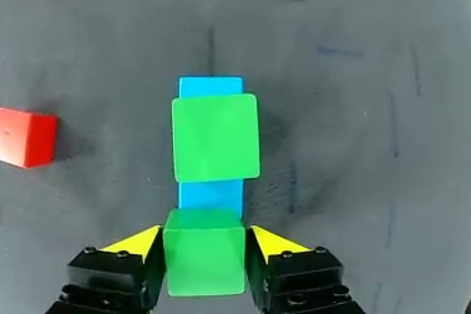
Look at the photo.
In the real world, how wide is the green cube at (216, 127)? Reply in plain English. The physical width of the green cube at (216, 127) comes out to 3 cm.
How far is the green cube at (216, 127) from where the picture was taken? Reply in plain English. The depth at the green cube at (216, 127) is 9 cm.
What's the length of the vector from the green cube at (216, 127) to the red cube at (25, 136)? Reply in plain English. distance from the green cube at (216, 127) to the red cube at (25, 136) is roughly 10 cm
